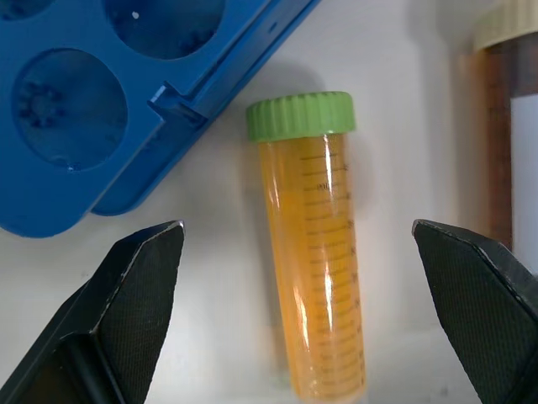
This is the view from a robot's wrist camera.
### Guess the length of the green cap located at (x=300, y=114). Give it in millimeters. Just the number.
35

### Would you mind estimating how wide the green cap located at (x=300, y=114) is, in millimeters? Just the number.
13

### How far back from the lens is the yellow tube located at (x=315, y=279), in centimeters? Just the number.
11.2

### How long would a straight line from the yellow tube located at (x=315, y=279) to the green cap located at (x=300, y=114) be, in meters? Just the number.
0.054

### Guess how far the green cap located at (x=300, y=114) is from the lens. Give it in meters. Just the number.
0.102

